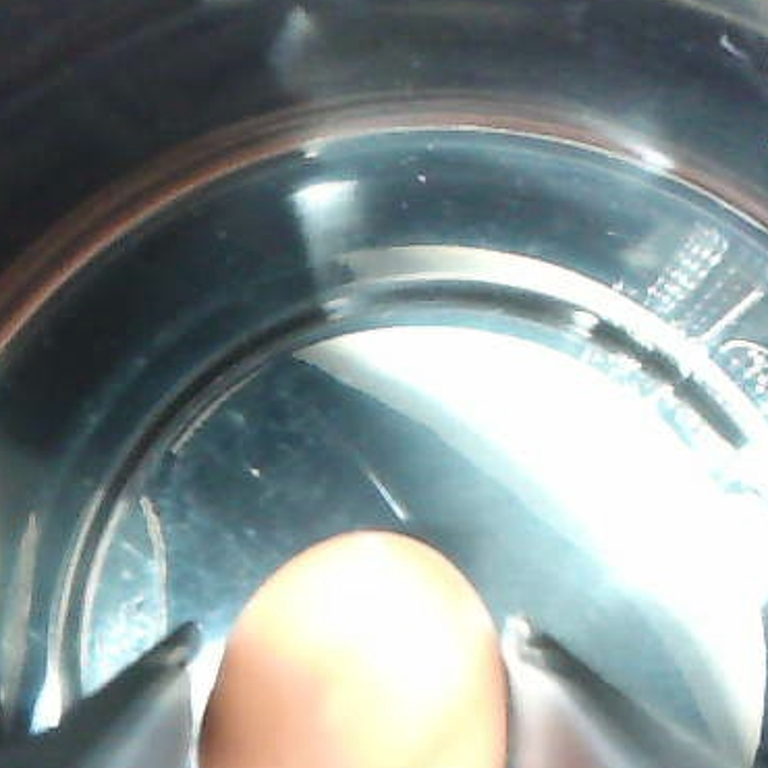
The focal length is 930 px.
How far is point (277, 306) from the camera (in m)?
0.186
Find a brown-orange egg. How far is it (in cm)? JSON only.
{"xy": [353, 727], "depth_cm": 10.8}
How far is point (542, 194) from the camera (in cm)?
17.2
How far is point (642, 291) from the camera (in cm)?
17.6
